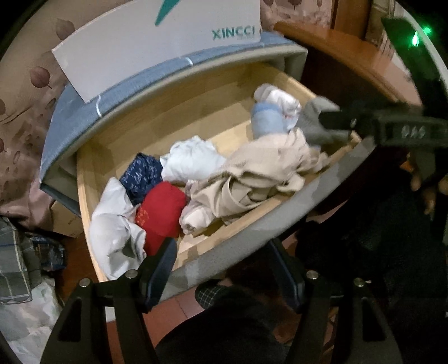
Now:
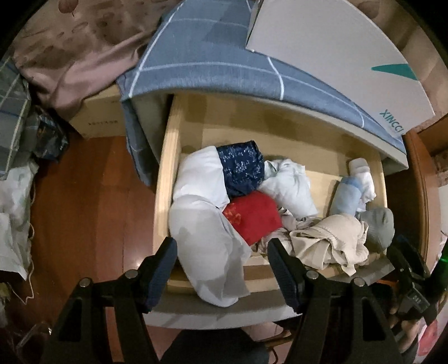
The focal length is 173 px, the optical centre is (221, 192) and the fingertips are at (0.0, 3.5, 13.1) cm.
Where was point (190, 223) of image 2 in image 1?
[94, 236]
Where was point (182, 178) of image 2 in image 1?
[93, 211]
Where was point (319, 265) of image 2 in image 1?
[234, 205]
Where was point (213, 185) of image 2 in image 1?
[112, 202]
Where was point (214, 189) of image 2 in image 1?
[113, 204]
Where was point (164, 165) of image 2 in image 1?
[81, 209]
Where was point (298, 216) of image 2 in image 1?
[204, 178]
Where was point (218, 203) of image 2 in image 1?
[120, 211]
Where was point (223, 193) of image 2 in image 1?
[123, 203]
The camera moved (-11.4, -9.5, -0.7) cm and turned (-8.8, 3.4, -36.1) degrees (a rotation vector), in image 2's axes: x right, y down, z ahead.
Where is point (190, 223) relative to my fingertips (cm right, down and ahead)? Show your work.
Match in image 1: (94, 236)
Lens distortion: too large to triangulate
Estimated depth ≈ 14.2 cm
Right of the camera = (x - centre x) × depth / focal length = (190 - 221) × 14.2 / 173 = -2.5 cm
Down from the camera = (y - centre y) × depth / focal length = (223 - 192) × 14.2 / 173 = 2.5 cm
From the fingertips = (right, down, depth) - fingertips = (-2.5, 2.5, 14.2) - (0.0, 3.5, 13.1) = (-2.5, -1.0, 1.1) cm
Would the fingertips close on that exact spot? maybe
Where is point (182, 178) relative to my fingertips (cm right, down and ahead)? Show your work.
Match in image 1: (93, 211)
Lens distortion: too large to triangulate
Estimated depth ≈ 17.3 cm
Right of the camera = (x - centre x) × depth / focal length = (182 - 221) × 17.3 / 173 = -3.9 cm
Down from the camera = (y - centre y) × depth / focal length = (178 - 192) × 17.3 / 173 = -1.4 cm
From the fingertips = (right, down, depth) - fingertips = (-3.9, -1.4, 17.3) - (0.0, 3.5, 13.1) = (-3.9, -4.9, 4.2) cm
Would the fingertips close on that exact spot? no
